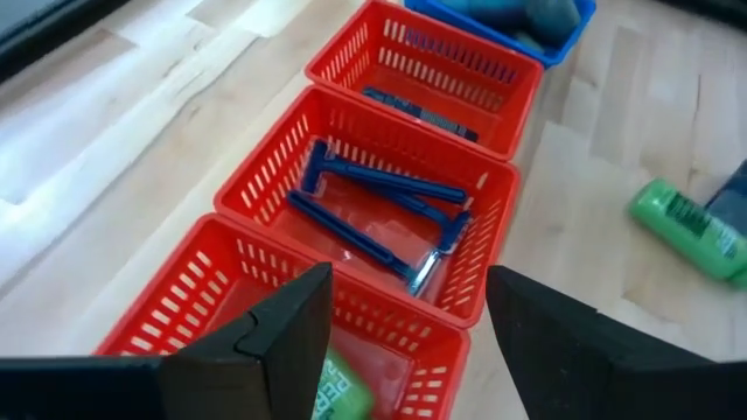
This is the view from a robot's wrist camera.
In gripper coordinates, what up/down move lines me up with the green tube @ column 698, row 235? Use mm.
down by 52 millimetres
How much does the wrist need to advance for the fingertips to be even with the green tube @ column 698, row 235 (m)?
0.154 metres
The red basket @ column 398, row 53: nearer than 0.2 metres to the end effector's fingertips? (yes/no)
no
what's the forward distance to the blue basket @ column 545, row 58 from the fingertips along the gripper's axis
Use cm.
22.3 centimetres
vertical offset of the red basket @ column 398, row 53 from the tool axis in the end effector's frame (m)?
up by 0.075 metres
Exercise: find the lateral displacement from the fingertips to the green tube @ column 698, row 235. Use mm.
right by 222 millimetres
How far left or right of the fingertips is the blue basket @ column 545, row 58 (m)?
right by 0.122 metres
